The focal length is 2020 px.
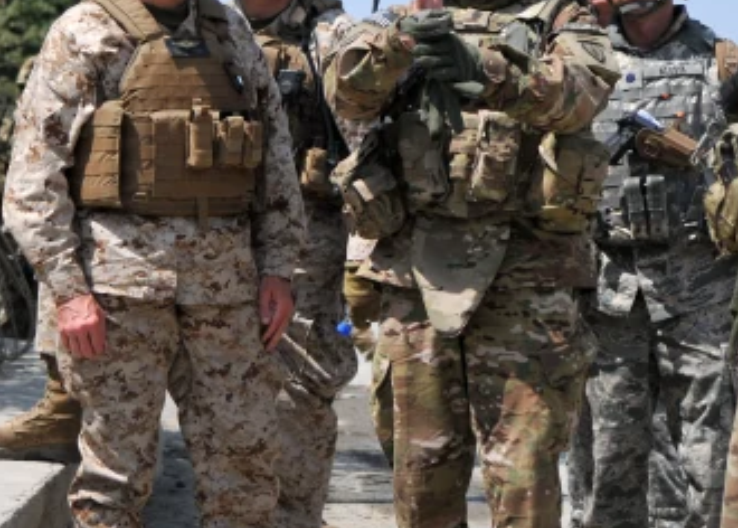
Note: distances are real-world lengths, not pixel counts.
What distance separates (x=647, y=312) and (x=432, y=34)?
1773mm

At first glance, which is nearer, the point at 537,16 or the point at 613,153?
the point at 537,16

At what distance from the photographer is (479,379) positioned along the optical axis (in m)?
5.50

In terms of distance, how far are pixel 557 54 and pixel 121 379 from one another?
154 centimetres

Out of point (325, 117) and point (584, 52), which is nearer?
point (584, 52)

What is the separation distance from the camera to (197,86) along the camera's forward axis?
5792 millimetres

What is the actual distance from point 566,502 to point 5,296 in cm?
420

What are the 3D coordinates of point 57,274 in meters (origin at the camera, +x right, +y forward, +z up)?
(-0.86, 5.67, -0.03)

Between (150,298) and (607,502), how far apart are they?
166 centimetres

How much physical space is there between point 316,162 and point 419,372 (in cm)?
147

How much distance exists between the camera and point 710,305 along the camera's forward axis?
657cm

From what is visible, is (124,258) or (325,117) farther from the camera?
(325,117)

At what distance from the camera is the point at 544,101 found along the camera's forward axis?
5.27 metres

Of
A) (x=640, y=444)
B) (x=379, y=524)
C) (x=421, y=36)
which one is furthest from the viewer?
(x=379, y=524)

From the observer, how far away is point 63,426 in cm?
670

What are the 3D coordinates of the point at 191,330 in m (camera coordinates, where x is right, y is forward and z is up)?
(-0.51, 5.89, -0.19)

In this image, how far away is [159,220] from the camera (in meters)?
5.82

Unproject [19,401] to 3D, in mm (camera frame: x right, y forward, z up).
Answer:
(-1461, 8658, -574)

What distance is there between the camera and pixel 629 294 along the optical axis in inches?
261

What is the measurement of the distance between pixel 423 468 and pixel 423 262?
563 millimetres

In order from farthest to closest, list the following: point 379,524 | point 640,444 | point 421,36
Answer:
point 379,524 → point 640,444 → point 421,36

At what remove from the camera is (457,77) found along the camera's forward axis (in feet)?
17.4

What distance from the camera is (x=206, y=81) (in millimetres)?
5817
